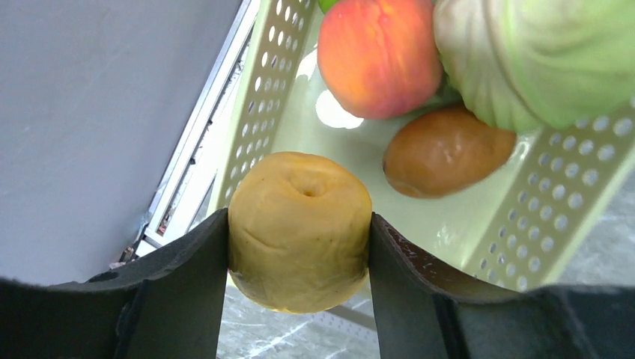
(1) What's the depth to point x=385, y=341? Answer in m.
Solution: Around 0.11 m.
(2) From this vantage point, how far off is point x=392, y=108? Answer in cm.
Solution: Somewhere near 19 cm.
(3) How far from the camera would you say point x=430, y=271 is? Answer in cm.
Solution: Roughly 8 cm from the viewpoint.
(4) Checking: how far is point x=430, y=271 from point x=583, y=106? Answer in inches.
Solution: ~4 in
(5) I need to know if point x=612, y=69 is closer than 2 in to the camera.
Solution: no
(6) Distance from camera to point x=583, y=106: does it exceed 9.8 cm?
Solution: yes
